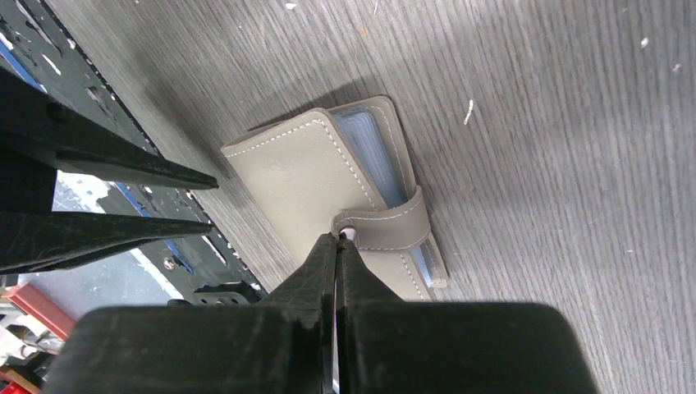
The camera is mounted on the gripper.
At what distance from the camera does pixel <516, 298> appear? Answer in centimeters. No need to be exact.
17 cm
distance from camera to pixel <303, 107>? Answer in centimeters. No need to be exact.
16 cm
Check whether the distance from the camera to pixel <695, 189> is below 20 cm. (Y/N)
Y
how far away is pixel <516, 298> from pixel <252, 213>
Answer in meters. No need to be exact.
0.15 m
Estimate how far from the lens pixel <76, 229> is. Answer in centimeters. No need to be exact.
14 cm
